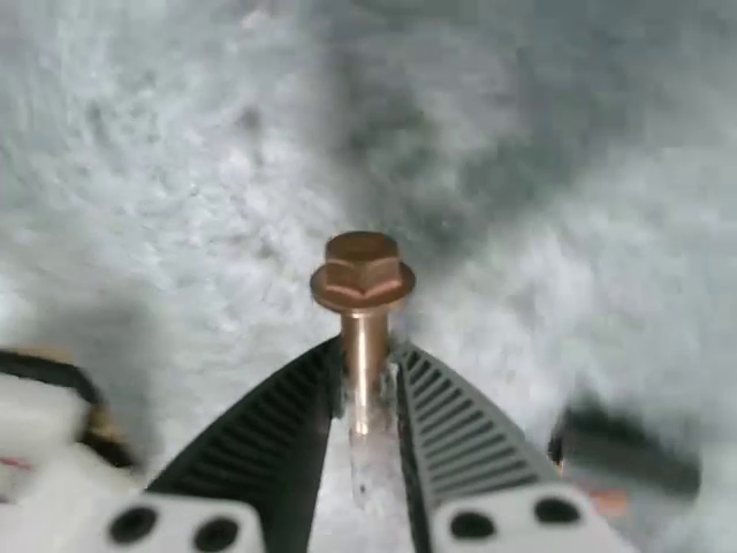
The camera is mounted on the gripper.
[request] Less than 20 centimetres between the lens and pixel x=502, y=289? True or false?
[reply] true
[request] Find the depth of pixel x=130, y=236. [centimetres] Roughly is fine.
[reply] It's roughly 14 centimetres from the lens.
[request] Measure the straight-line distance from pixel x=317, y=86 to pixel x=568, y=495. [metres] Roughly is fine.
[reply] That's roughly 0.09 metres.
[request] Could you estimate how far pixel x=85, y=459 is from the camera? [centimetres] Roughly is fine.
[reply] I'd estimate 20 centimetres.
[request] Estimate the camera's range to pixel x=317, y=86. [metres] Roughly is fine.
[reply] It's 0.11 metres away.
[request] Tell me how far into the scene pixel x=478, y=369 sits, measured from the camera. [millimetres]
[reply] Close to 139 millimetres.
